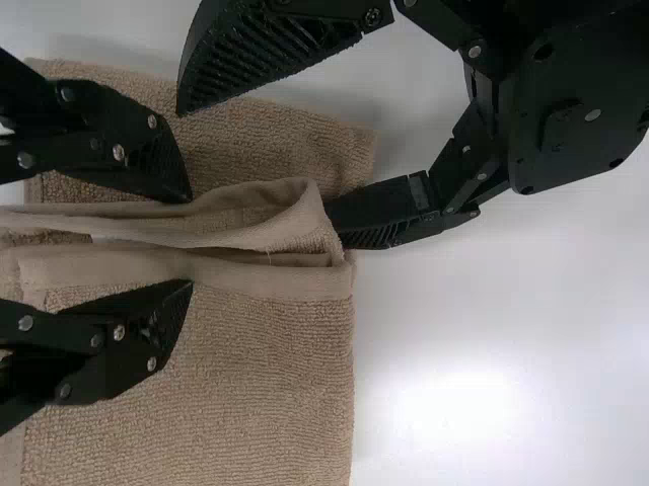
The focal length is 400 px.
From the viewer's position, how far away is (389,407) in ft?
0.916

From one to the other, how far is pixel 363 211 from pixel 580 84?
4.52 inches

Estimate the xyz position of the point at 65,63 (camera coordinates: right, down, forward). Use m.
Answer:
(-0.125, -0.085, 0.188)

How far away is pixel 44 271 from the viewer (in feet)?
0.635

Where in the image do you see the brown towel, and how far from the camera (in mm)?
(224, 395), 221 mm

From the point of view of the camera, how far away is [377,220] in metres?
0.214

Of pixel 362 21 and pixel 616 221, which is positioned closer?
pixel 362 21

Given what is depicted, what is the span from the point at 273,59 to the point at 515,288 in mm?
236

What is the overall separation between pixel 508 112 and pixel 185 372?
0.198 meters

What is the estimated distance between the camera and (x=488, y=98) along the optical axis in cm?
15.1

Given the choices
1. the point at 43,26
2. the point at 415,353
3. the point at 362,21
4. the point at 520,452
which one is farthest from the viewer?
the point at 520,452

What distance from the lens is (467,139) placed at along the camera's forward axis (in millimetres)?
182

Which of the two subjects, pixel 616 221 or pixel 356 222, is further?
pixel 616 221

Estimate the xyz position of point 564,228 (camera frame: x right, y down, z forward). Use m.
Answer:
(0.168, -0.009, 0.283)

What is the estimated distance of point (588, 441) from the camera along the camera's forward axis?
1.105 feet

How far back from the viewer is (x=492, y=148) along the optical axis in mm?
166

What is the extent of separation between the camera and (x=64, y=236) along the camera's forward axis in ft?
0.653

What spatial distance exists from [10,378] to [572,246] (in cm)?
32.2
